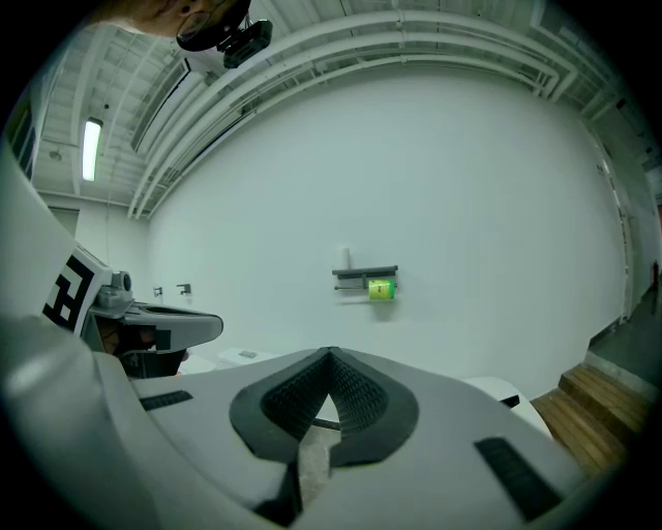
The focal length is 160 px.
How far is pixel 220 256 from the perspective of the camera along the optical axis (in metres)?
1.122

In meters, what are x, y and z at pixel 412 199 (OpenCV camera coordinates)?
(0.395, -0.331, 0.681)

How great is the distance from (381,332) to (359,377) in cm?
74.7

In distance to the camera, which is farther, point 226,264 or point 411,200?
point 226,264

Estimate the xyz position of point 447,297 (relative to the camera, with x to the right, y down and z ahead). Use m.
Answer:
(0.542, 0.144, 0.626)

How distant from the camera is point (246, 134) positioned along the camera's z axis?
3.596 feet

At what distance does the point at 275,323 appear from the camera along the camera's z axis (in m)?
0.935

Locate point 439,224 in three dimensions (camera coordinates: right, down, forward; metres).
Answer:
(0.509, -0.202, 0.641)

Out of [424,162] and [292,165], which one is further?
[292,165]

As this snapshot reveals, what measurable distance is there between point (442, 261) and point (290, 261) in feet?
2.628

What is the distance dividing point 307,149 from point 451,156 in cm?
85.5

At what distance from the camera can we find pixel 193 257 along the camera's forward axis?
4.210ft

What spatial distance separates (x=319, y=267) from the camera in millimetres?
838

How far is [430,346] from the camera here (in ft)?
2.115

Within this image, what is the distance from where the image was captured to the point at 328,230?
82.1 centimetres

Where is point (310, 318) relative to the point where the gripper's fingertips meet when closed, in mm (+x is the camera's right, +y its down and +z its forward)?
(-110, 239, 748)

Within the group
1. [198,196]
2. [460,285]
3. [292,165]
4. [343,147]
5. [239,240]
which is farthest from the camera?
[198,196]

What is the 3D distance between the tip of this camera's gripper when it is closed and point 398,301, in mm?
691

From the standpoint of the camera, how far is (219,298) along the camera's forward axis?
112.6cm

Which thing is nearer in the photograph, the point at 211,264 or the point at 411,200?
the point at 411,200

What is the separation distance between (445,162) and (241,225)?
135.0cm

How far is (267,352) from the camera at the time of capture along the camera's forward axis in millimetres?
962

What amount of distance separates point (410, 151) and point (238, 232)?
4.051 ft

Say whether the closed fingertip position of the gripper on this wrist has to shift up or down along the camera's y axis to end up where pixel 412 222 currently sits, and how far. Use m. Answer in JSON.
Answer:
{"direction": "up", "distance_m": 0.267}

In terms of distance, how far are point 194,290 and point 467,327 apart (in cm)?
214.5

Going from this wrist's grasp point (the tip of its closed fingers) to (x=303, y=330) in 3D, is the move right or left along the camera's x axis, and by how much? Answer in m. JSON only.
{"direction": "left", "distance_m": 0.156}

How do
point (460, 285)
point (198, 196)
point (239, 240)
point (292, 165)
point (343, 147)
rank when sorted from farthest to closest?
point (198, 196), point (239, 240), point (292, 165), point (343, 147), point (460, 285)
